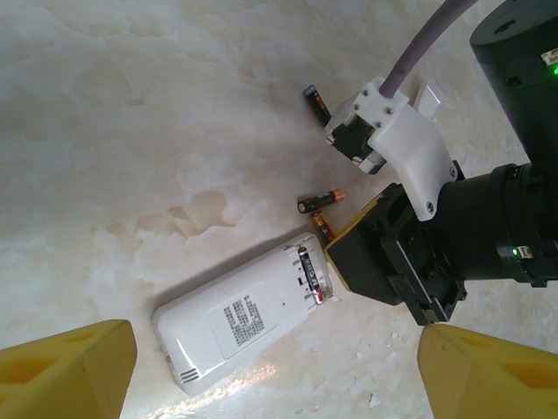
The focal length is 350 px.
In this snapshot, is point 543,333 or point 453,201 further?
point 543,333

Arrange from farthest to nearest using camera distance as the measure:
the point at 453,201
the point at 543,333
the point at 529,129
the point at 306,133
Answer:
1. the point at 543,333
2. the point at 306,133
3. the point at 453,201
4. the point at 529,129

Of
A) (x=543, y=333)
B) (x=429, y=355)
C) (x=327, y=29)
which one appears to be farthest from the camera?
(x=543, y=333)

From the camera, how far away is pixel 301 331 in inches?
10.04

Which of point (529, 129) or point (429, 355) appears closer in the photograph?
point (429, 355)

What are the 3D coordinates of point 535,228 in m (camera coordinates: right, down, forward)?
(0.112, 0.008, 0.151)

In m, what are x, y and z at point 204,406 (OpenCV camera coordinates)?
(-0.045, 0.120, 0.209)

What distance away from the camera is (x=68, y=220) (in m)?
0.179

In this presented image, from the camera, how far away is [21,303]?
0.537 ft

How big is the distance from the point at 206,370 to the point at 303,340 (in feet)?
0.280

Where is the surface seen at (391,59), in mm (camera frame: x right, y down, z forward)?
(115, -153, 355)

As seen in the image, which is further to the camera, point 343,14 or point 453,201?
point 343,14

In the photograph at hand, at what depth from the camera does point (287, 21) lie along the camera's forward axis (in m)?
0.280

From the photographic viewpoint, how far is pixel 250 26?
259 millimetres

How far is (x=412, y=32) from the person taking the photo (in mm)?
383

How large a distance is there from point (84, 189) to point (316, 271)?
0.156 meters

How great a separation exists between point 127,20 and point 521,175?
23.2 centimetres

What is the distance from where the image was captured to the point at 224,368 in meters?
0.201

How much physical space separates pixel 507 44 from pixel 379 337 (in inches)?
9.92

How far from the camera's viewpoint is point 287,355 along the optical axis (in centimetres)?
24.6

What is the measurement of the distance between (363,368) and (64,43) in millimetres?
308

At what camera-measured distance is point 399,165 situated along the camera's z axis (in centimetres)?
17.8

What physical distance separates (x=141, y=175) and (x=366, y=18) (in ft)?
0.894
